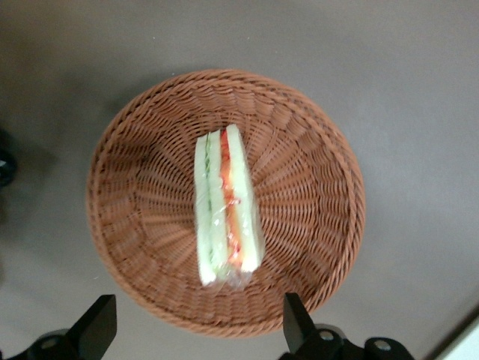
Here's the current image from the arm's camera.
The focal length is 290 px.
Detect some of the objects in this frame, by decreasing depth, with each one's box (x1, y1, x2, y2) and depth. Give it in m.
brown wicker basket: [87, 70, 365, 338], 0.326 m
wrapped sandwich: [194, 124, 265, 288], 0.238 m

